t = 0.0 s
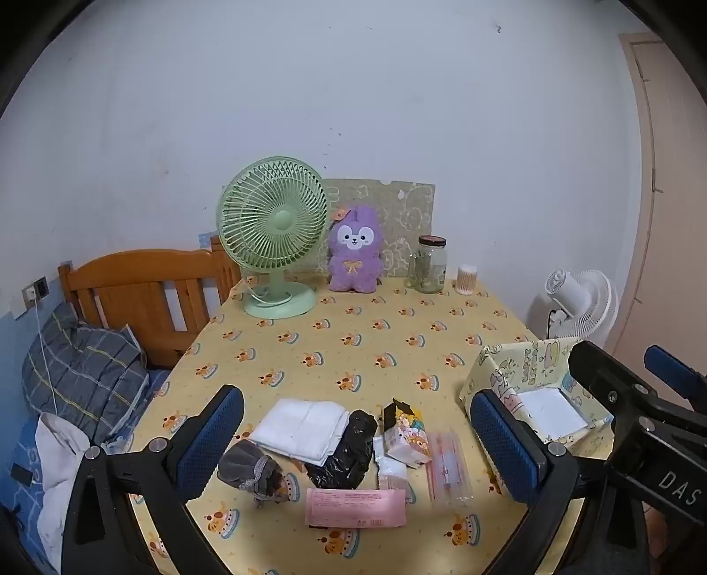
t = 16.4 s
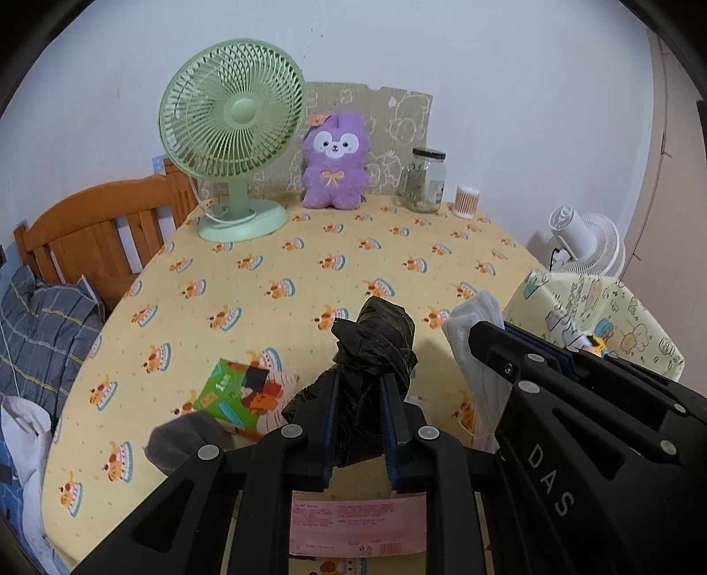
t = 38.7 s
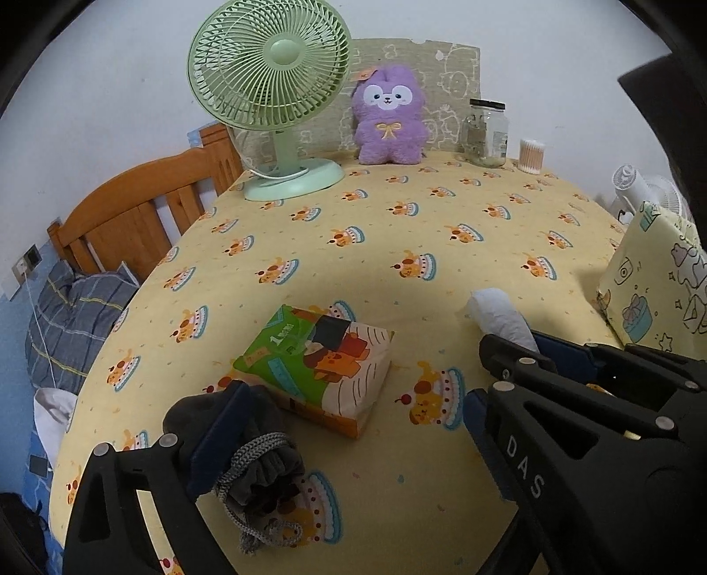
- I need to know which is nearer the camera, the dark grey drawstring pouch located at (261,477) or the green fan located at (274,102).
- the dark grey drawstring pouch
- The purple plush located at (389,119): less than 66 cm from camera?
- yes
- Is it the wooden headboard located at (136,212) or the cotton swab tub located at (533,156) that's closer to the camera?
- the cotton swab tub
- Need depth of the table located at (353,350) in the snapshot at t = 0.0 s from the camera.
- approximately 46.1 cm
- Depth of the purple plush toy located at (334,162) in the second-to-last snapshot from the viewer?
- approximately 47.4 cm
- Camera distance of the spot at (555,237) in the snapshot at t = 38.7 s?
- approximately 23.8 cm
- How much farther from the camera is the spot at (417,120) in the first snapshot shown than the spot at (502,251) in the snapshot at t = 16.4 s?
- 14.5 cm
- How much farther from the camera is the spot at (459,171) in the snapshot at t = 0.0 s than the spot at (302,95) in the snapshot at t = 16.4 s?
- 35.2 cm
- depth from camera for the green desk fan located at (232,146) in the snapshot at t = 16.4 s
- approximately 28.2 cm
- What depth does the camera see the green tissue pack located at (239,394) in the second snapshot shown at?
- approximately 17.5 cm
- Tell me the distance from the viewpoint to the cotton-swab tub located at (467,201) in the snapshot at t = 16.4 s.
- approximately 54.3 cm
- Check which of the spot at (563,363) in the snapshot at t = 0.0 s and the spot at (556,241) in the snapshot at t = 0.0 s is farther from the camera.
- the spot at (556,241) in the snapshot at t = 0.0 s
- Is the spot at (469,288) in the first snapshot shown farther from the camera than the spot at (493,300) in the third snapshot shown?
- yes
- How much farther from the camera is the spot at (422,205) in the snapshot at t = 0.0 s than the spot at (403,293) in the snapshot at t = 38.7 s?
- 50.8 cm
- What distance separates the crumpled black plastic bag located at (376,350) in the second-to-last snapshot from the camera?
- approximately 12.2 cm
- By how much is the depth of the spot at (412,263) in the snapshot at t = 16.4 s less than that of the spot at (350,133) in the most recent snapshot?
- 12.0 cm
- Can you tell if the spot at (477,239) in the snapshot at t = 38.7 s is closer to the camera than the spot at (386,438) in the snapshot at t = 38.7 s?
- no
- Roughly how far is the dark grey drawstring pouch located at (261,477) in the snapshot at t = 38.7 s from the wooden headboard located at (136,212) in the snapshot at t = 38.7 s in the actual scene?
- approximately 82.2 cm
